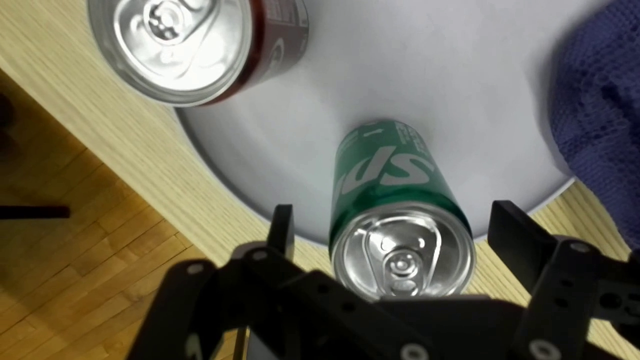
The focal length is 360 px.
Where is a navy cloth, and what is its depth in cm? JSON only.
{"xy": [596, 91], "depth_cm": 18.1}
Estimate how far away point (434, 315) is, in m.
0.088
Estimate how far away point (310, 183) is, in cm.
24.1
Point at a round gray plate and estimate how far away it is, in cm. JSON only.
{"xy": [436, 64], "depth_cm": 21.0}
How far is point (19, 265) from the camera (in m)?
1.245
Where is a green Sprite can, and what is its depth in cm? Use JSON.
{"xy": [401, 241], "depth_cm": 13.5}
